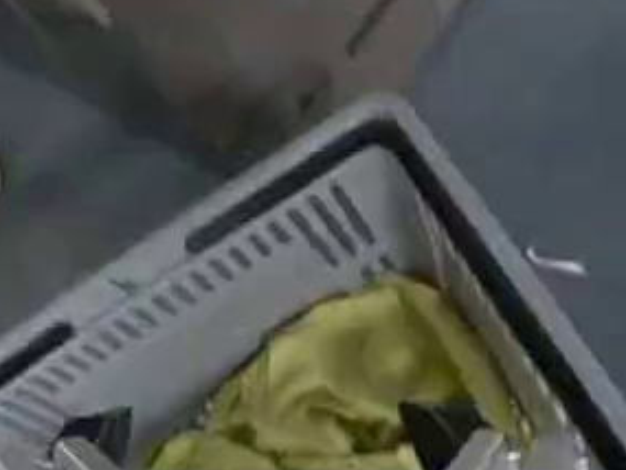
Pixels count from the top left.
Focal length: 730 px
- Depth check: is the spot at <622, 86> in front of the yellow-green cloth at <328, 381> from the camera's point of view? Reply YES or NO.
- NO.
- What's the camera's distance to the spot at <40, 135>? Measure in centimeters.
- ~74.7 centimeters.
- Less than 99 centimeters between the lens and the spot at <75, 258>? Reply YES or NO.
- YES.
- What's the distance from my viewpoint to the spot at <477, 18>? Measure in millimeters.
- ~658 millimeters.
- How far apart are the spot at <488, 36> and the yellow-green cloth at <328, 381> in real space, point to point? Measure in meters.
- ~0.343 meters.
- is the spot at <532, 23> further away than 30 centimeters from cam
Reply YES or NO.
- YES.
